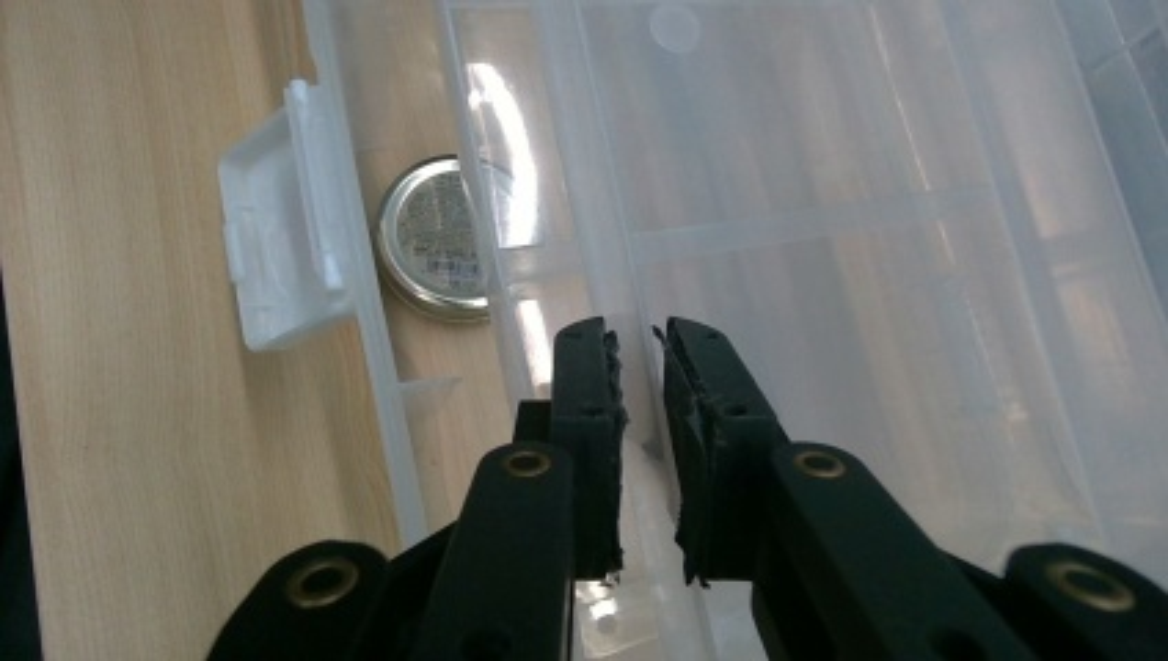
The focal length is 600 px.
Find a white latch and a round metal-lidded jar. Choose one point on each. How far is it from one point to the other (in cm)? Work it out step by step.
White latch: at (279, 235), depth ≈ 19.0 cm
Round metal-lidded jar: at (431, 257), depth ≈ 23.9 cm
Offset in the image plane ≈ 3.6 cm
Depth offset = 23.9 − 19.0 = 4.9 cm
Straight-line distance = √(offset in the image plane² + depth offset²) = √(3.6² + 4.9²) = 6.1 cm
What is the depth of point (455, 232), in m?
0.24
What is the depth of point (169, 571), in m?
0.21
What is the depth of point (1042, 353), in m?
0.20
